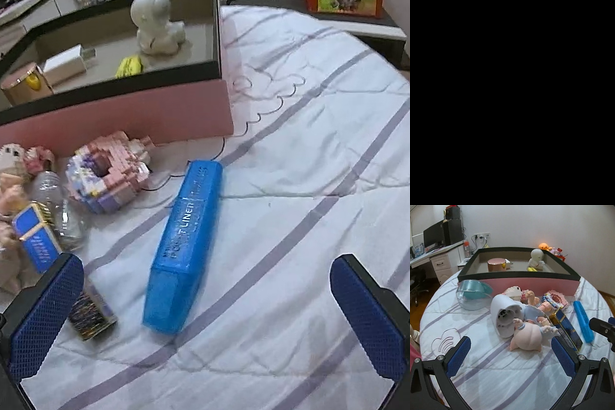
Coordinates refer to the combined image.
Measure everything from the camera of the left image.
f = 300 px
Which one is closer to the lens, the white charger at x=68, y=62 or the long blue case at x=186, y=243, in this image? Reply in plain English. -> In this photo, of the white charger at x=68, y=62 and the long blue case at x=186, y=243, the one closer to the camera is the long blue case.
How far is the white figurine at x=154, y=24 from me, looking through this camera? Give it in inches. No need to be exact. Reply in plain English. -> In this image, the depth of the white figurine at x=154, y=24 is roughly 11in.
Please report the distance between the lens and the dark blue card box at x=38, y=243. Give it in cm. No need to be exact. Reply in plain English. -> The range from the camera to the dark blue card box at x=38, y=243 is 14cm.
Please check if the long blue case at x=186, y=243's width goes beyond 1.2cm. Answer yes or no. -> yes
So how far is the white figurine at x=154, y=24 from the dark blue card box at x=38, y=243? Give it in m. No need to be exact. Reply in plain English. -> Measured in 3D, the distance from the white figurine at x=154, y=24 to the dark blue card box at x=38, y=243 is 0.23m.
